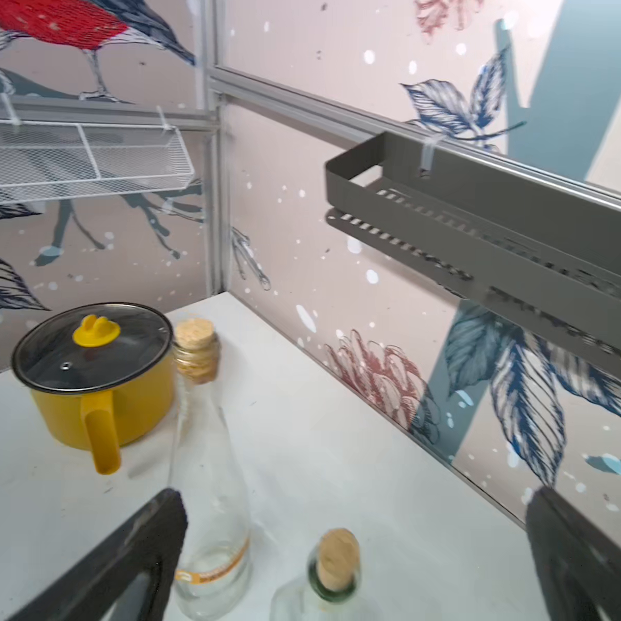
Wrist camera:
Quick one: gripper-relative move to the cork at [340, 546], all three components? Tell me briefly.
1.0 cm to the left, 9.8 cm down and 4.8 cm forward, gripper frame.

Quick one: gripper-relative move to the label, all three components? Tell me briefly.
13.7 cm to the left, 24.0 cm down and 10.6 cm forward, gripper frame.

left or right for the bottle at [205, 475]
Tell me briefly.
Going by the photo, left.

Is the gripper going to be short of the bottle at [205, 475] even after moving 8.9 cm in the direction it points?
yes

